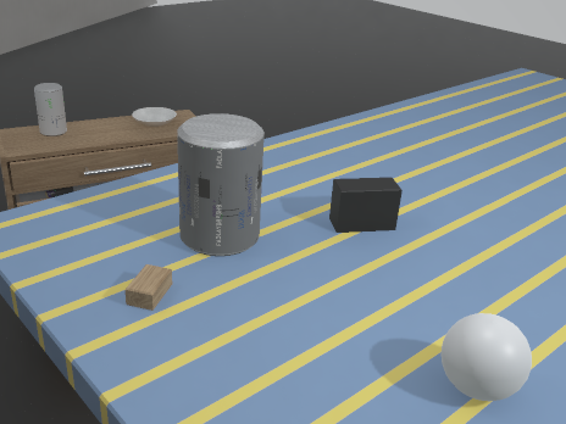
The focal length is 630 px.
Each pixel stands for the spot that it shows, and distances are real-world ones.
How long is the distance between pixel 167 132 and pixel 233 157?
1.174m

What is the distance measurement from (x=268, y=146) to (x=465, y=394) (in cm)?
44.5

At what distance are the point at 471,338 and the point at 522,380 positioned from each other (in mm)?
41

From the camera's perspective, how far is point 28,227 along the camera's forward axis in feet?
1.919

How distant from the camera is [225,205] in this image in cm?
53.2

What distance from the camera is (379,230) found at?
2.024ft

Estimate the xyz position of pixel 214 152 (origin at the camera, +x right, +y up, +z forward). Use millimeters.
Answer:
(-56, 48, 508)

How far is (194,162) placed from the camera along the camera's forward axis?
518mm

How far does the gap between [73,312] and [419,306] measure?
27.3 cm

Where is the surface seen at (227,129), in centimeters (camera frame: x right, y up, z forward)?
(-4.7, 7.0, 53.2)

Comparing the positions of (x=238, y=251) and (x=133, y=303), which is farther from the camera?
(x=238, y=251)

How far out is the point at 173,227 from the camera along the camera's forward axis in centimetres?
60.1

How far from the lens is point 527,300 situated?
0.530 metres

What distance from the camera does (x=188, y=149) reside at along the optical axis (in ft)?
1.693

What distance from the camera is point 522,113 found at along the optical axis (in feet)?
3.130

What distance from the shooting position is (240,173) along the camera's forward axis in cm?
52.3

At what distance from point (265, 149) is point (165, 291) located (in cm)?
31.9

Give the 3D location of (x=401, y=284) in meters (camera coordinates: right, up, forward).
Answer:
(0.101, -0.062, 0.539)

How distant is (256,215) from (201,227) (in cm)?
5.1
